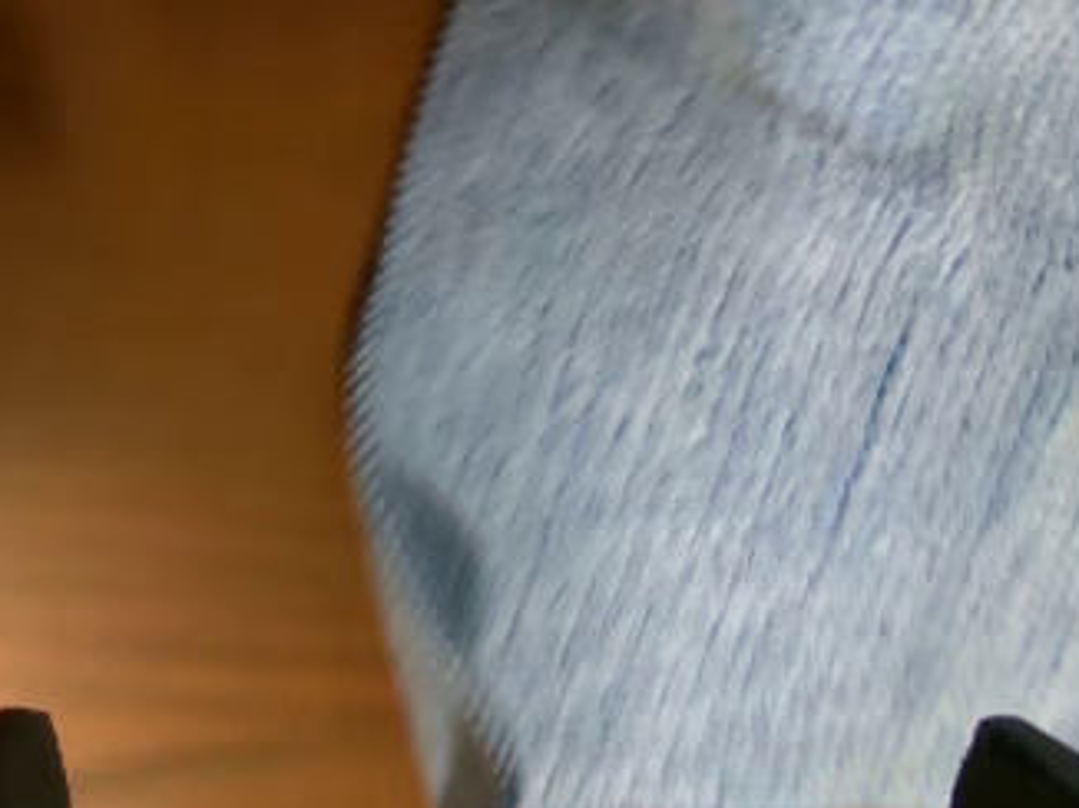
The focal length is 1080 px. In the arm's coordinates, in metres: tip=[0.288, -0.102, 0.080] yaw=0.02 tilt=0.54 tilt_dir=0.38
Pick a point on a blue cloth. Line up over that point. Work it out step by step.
Blue cloth: at (958, 91)
Spot straight below the gripper: (208, 455)
Gap right in the image ≈ 0.162 m
Gap up in the image ≈ 0.058 m
Image right, in the arm's axes = (cos(yaw), sin(yaw)) = (cos(0.02), sin(0.02)) = (1.000, 0.020)
Image up, in the arm's axes = (-sin(yaw), cos(yaw)) = (-0.020, 1.000)
Move = gap right * image right + gap up * image up = 0.162 * (1.000, 0.020) + 0.058 * (-0.020, 1.000) = (0.161, 0.061) m
Goal = tip + move = (0.288, -0.102) + (0.161, 0.061) = (0.449, -0.041) m
Distance to move = sqrt(0.161^2 + 0.061^2) = 0.172 m
Already lined up (within 0.02 m)? 0.172 >= 0.02, so no
